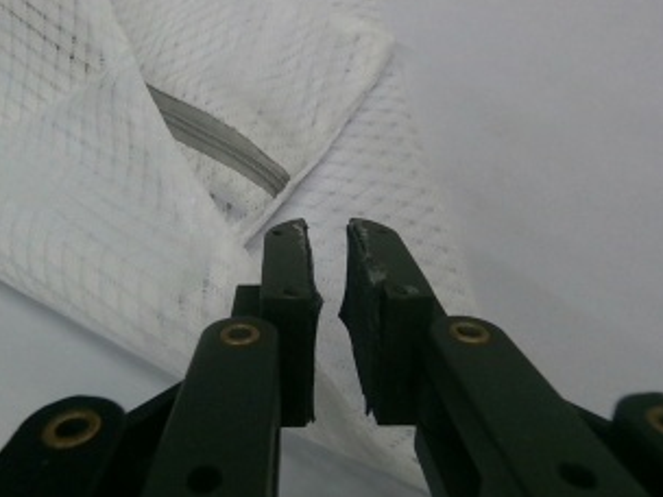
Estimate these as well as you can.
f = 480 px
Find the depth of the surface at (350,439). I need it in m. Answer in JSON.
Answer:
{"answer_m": 0.104}
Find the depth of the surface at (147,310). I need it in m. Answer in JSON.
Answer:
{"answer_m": 0.120}
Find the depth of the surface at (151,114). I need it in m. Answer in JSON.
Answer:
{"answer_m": 0.160}
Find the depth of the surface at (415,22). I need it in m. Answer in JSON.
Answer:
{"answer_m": 0.186}
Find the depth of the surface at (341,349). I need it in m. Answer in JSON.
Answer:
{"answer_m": 0.118}
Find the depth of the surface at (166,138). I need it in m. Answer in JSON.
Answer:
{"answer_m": 0.157}
